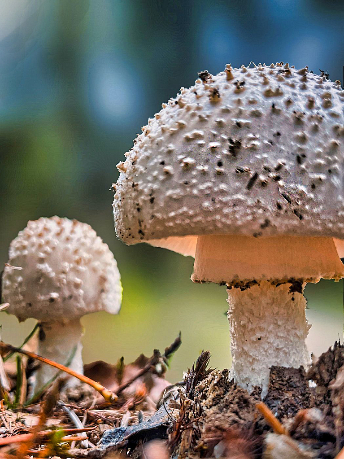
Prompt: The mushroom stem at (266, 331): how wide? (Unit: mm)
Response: 17 mm.

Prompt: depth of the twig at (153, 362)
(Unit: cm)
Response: 16.4 cm.

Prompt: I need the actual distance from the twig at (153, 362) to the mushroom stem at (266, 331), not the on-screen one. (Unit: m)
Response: 0.058 m.

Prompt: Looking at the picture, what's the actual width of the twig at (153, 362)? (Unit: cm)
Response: 0.3 cm.

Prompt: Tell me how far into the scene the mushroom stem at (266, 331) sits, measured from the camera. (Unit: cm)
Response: 11.6 cm.

